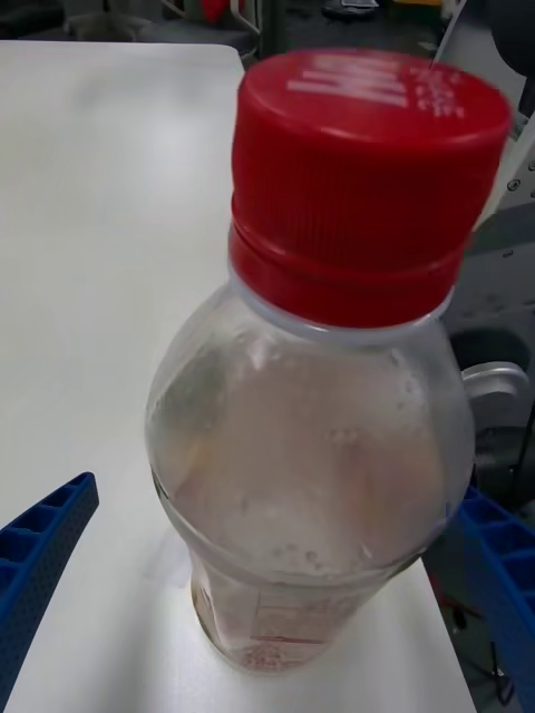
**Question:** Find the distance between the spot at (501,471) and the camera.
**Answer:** 68.3 centimetres

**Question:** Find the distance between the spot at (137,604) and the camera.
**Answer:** 19.4 centimetres

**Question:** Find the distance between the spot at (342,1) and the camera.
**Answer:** 308.7 centimetres

